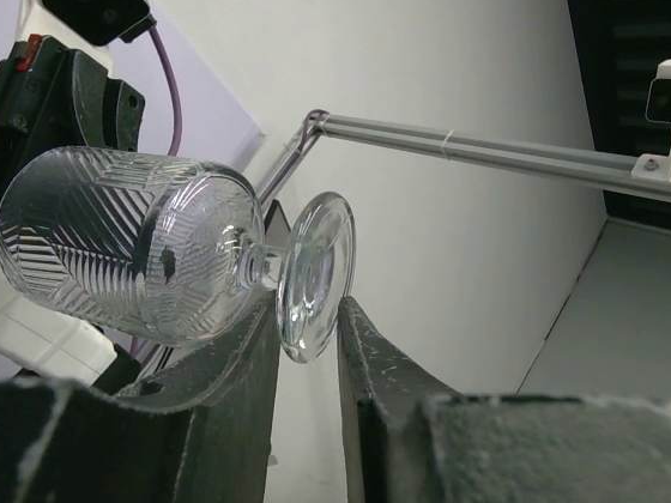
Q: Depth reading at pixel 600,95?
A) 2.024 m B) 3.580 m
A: A
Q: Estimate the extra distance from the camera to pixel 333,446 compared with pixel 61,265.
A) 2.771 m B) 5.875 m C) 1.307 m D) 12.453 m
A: C
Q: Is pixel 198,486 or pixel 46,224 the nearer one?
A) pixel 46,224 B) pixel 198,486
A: B
